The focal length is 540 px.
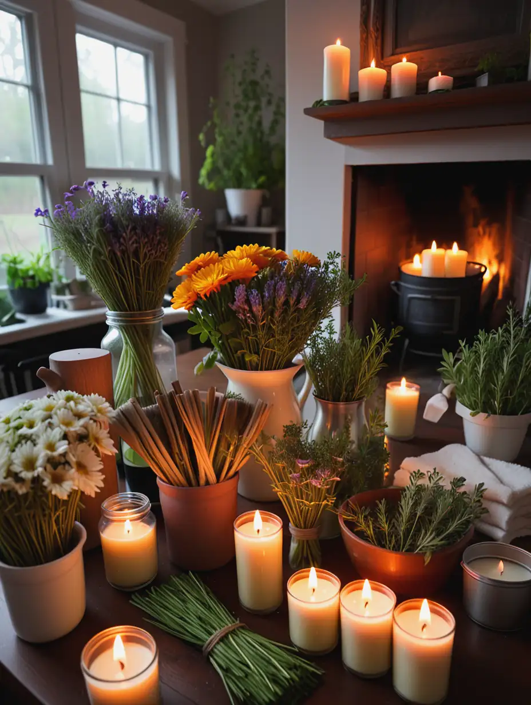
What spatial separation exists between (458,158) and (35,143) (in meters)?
1.94

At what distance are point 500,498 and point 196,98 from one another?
318 centimetres

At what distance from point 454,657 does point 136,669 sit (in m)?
0.35

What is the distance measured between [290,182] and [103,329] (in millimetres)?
1120

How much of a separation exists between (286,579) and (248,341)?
0.34 meters

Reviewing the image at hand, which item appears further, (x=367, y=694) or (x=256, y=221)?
(x=256, y=221)

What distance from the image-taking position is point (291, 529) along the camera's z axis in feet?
2.31

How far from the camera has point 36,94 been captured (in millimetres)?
2539

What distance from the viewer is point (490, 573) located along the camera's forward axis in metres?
0.67

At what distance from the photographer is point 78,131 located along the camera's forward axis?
2699 millimetres

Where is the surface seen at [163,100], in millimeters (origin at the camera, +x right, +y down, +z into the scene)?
(-596, -1479, 3168)

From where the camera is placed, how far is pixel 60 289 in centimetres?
263

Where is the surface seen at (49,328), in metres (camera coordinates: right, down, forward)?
(-0.95, -0.11, 2.37)

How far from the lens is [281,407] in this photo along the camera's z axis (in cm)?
87

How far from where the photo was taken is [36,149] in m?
2.61

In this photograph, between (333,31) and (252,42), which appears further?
(252,42)

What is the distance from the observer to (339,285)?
0.85 m

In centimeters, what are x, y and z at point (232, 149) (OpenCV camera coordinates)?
(-19, -116, 307)

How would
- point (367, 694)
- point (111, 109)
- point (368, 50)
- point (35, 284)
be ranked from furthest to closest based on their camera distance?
point (111, 109) > point (35, 284) > point (368, 50) > point (367, 694)

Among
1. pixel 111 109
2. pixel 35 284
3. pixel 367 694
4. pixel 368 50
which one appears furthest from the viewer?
pixel 111 109

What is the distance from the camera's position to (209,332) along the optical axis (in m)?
0.85

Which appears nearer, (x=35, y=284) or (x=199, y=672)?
(x=199, y=672)

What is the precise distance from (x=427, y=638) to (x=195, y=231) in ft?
10.5
